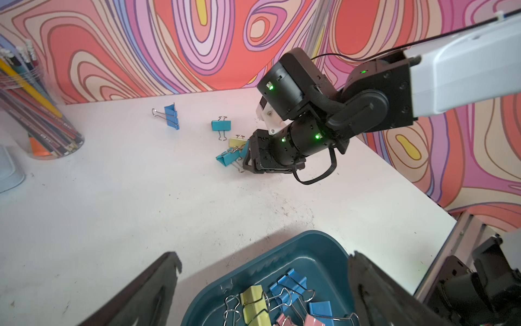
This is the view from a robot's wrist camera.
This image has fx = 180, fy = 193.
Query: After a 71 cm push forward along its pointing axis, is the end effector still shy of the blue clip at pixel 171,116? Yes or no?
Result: no
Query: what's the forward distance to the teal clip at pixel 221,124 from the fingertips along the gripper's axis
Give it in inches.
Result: approx. 16.6 in
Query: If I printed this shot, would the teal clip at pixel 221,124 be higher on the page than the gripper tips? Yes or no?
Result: yes
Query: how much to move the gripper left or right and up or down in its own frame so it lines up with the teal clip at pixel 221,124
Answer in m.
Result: 0.107 m left, 0.057 m down
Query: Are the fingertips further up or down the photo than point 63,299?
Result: up
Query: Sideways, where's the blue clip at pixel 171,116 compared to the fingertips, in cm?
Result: 22.1 cm left
